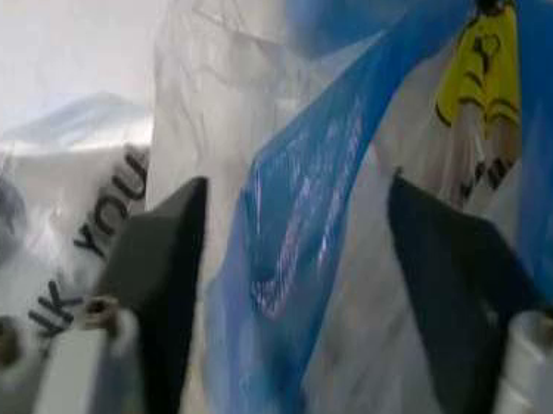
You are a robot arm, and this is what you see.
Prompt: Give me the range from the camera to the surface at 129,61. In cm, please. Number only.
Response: 51.6

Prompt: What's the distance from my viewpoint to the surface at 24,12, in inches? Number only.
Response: 18.4

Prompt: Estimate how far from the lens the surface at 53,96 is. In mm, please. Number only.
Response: 460

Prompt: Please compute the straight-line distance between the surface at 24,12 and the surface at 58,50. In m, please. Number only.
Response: 0.042

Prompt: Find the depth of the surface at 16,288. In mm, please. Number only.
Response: 358

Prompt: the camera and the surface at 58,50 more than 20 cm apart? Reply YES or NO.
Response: YES

